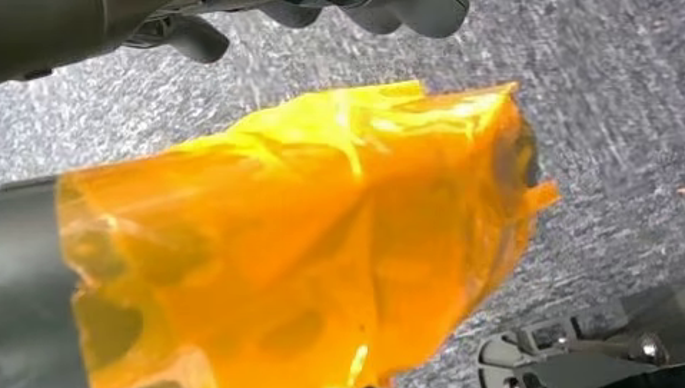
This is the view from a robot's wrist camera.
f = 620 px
**Question:** The spot at pixel (647, 115) — depth? No need to be exact.
**Answer:** around 0.55 m

**Question:** depth from camera for the spot at pixel (210, 86)
No need to be exact.
**Answer:** around 0.85 m

**Question:** How far away does the spot at pixel (245, 62) sit from the point where this was shot? No need to be exact.
**Answer:** around 0.82 m

**Question:** When you look at this picture and think about how far things are from the camera, which would you say is nearer, the spot at pixel (160, 135) or the spot at pixel (627, 183)?
**Answer:** the spot at pixel (627, 183)

**Question:** camera to the spot at pixel (628, 128) distance pls
No need to be exact.
**Answer:** around 0.56 m

**Question:** How far is the spot at pixel (526, 288) from where the picture was taken? No need to be exact.
**Answer:** around 0.61 m

